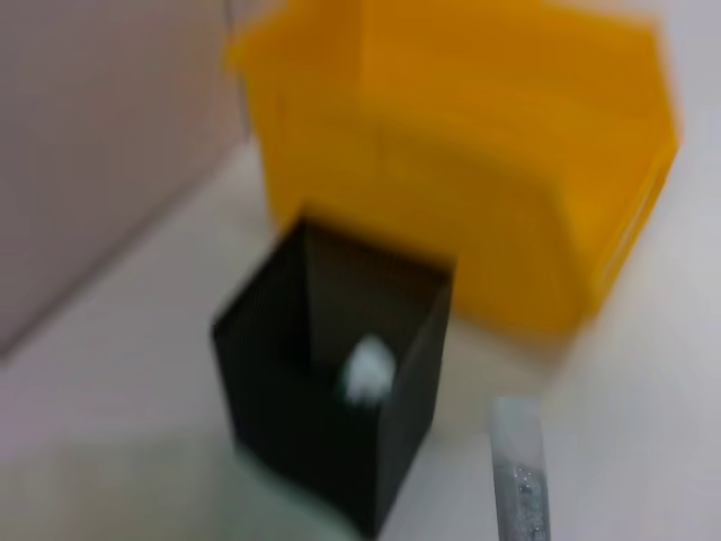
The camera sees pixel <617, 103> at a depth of 396 mm.
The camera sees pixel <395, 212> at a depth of 365 mm.
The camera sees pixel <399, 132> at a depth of 332 mm.
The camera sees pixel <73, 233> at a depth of 401 mm.
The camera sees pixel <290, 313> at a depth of 303 mm.
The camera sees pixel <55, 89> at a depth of 355 mm.
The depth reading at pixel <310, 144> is 366 mm.
